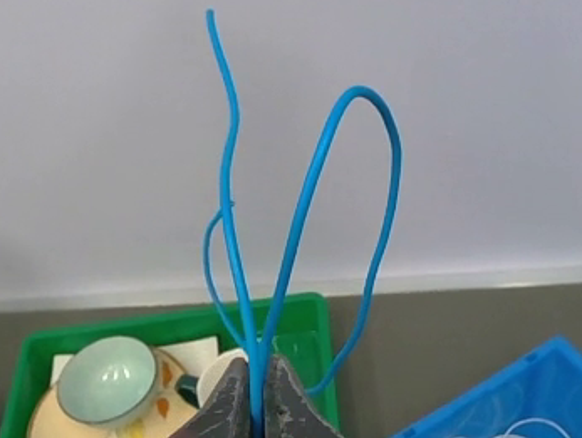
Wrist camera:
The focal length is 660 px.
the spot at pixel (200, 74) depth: 655 mm
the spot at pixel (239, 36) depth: 623 mm
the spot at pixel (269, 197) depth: 759 mm
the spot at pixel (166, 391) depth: 734 mm
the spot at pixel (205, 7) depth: 606 mm
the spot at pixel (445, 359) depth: 737 mm
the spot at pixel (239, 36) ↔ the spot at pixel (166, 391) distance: 393 mm
